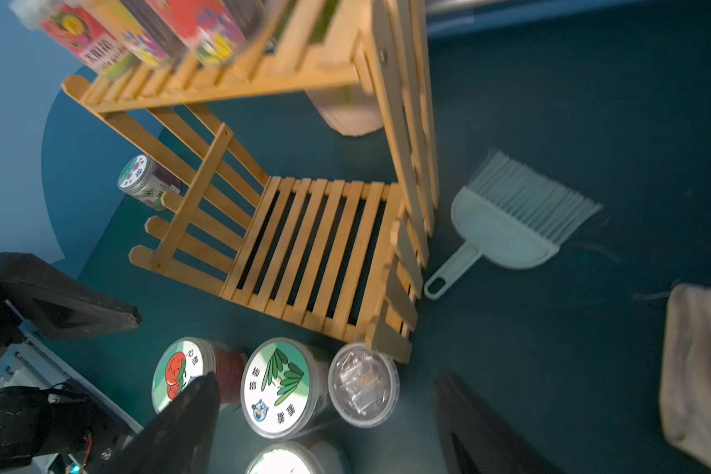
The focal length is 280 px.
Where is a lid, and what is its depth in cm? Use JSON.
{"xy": [362, 374], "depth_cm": 28.0}
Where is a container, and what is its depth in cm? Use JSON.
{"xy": [193, 357], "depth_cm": 33.6}
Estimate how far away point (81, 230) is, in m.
0.675
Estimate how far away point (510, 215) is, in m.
0.338
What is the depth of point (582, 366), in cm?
26.3
